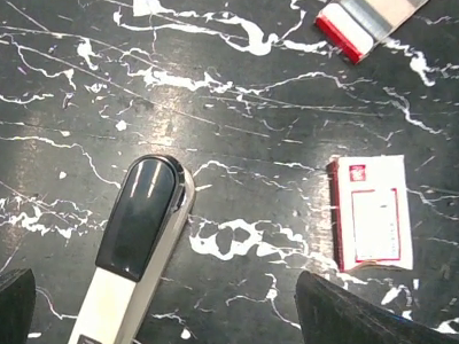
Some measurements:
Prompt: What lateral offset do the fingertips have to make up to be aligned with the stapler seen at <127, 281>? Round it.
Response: Estimate: 2 cm to the left.

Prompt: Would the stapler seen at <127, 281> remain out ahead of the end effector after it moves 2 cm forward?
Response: Yes

